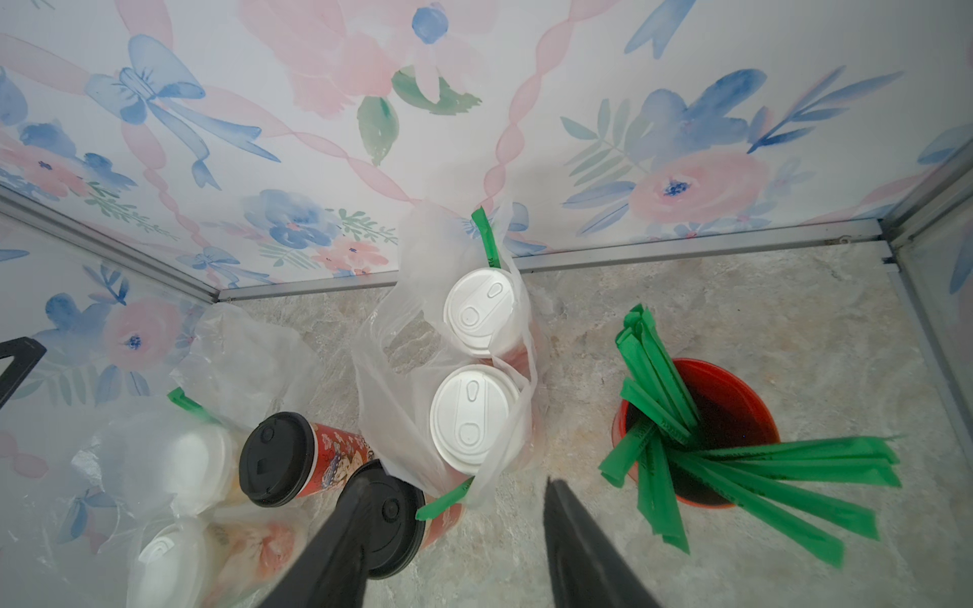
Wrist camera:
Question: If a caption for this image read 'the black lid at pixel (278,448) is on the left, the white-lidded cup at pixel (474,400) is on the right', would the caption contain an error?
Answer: No.

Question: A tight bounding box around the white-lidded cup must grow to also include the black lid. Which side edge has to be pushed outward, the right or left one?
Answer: Left.

